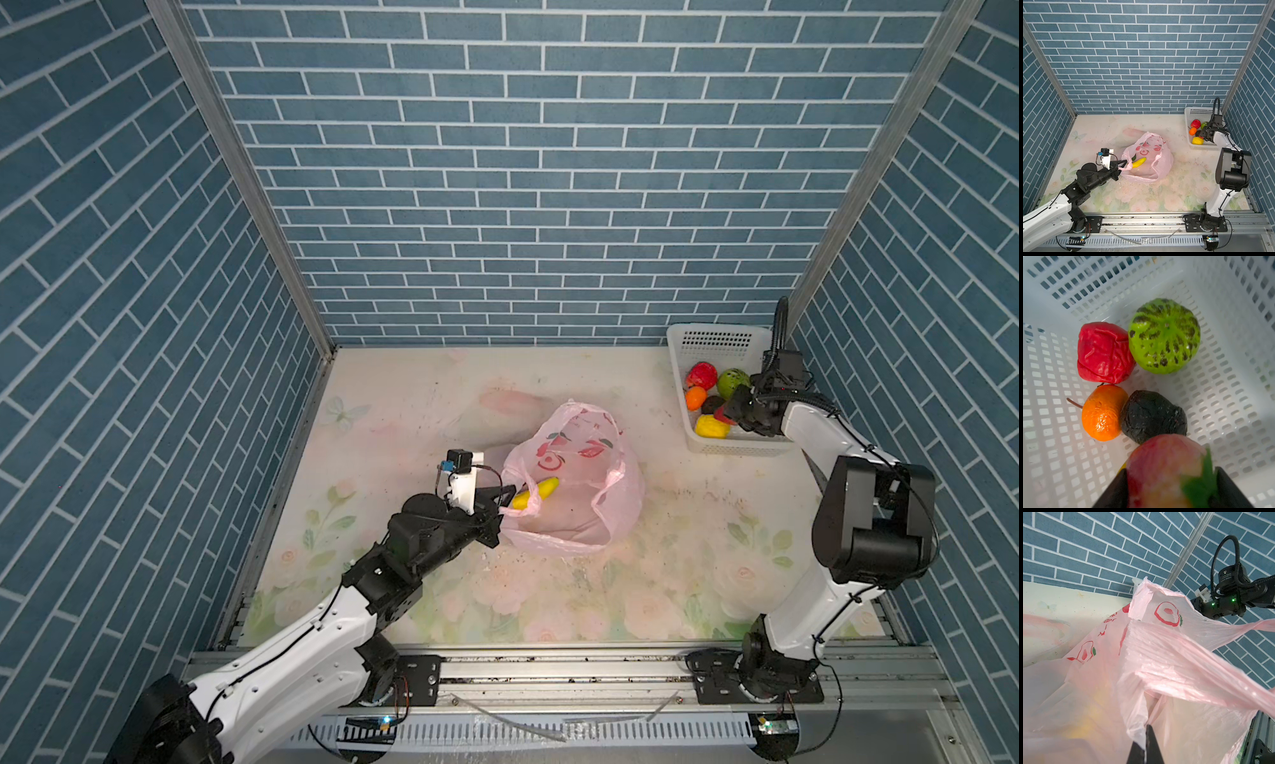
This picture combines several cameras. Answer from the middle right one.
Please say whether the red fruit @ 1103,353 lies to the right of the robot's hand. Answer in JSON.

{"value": false}

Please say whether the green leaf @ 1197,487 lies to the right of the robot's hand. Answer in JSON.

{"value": true}

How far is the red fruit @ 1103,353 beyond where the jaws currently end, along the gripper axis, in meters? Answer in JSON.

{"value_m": 0.093}

